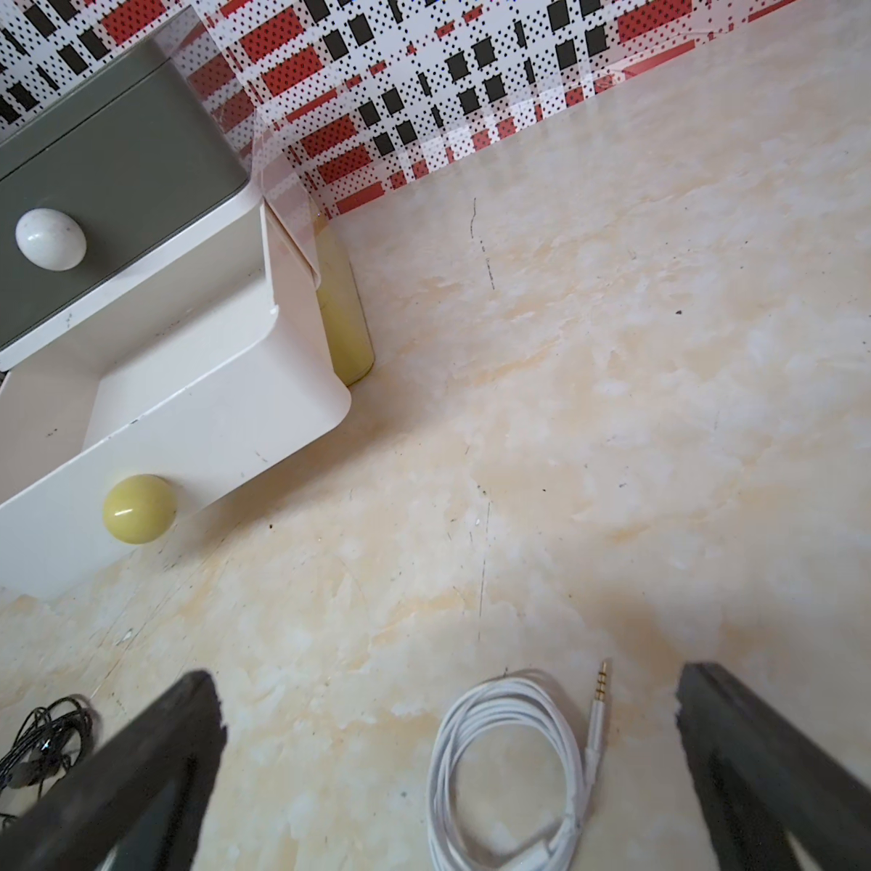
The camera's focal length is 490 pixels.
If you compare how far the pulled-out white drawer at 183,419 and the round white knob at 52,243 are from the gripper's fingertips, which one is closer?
the pulled-out white drawer

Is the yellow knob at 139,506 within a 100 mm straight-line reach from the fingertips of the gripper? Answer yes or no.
no

